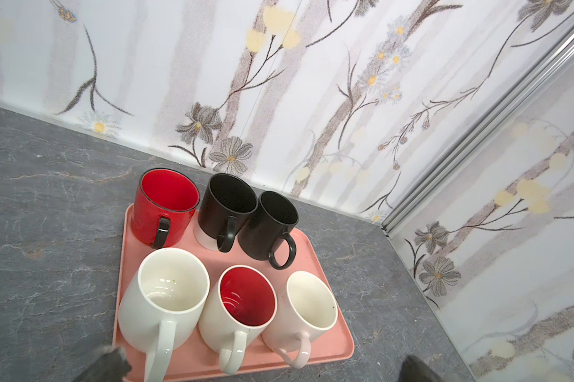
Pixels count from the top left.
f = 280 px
Operator: Which arrow key, left or right, moves a cursor on this image from the white ceramic mug @ (156,337) toward the all-black mug @ (269,227)? Return JSON.
Robot: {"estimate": "right"}
Operator: If the white ceramic mug @ (156,337) should be pushed toward the all-black mug @ (269,227), do the fingers go on its right or left side in the camera image? Return JSON.
Robot: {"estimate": "left"}
Operator: If a ripple spread out evenly in all directions from the camera, which object would it pass first, the all-black mug @ (269,227) or the white ceramic mug @ (156,337)? Return JSON.
Robot: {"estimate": "the white ceramic mug"}
